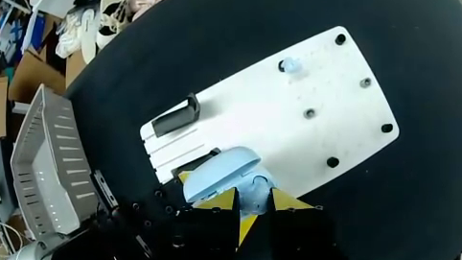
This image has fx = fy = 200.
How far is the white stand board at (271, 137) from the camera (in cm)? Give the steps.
Physical size: about 15.8 cm
Endpoints: (238, 73), (301, 195)
Size in pixels = sqrt((301 - 238)^2 + (195 - 73)^2) = 137 px
Distance from the camera = focal length * physical size / size in pixels = 200 * 15.8 / 137 = 23.1 cm
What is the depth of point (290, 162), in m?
0.22
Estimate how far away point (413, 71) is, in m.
0.22
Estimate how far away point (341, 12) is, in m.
0.24
